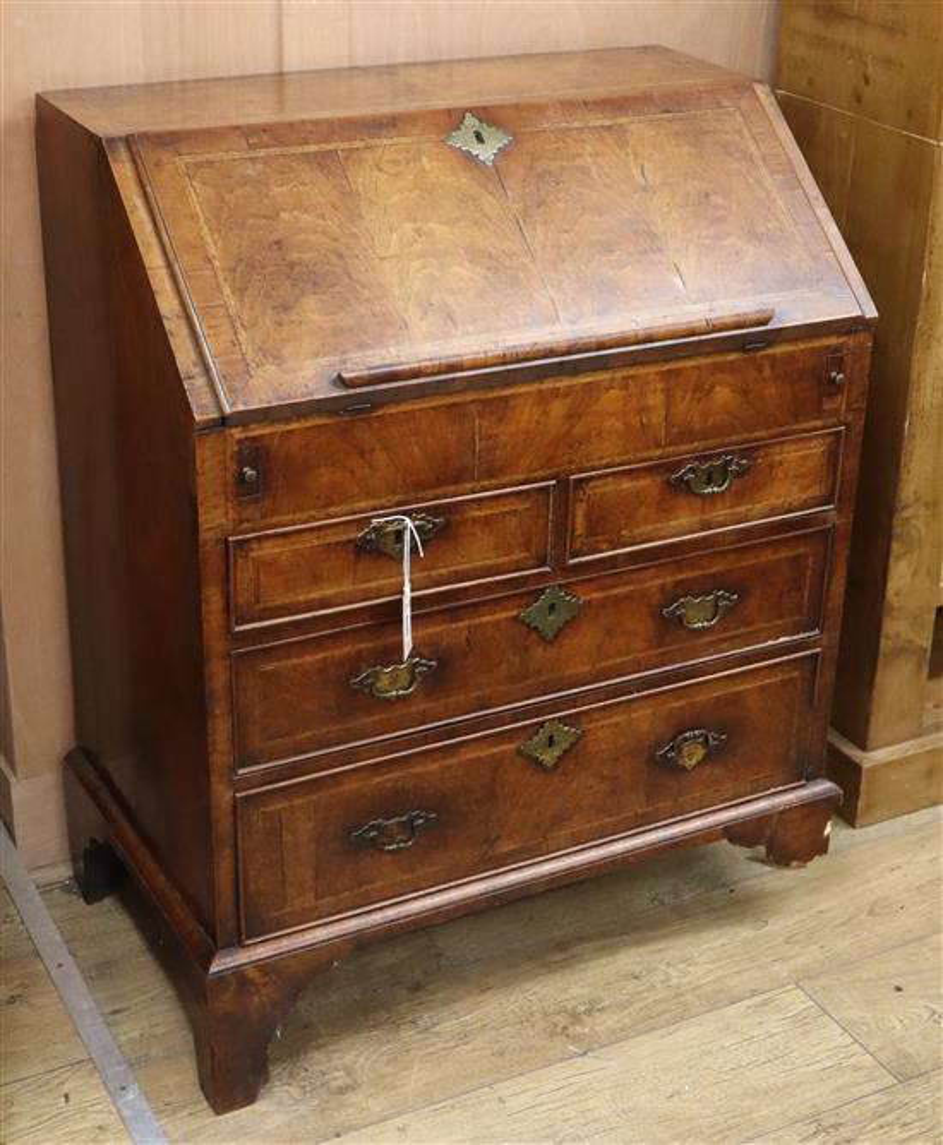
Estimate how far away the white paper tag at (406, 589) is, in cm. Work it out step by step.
Endpoints: (380, 519), (408, 663)
True size ≈ 17.1 cm
Size in the image = sqrt((408 - 380)^2 + (663 - 519)^2) = 147 px
Focal length ≈ 1770 px
Depth = focal length * true size / size in the image = 1770 * 17.1 / 147 = 205.9 cm
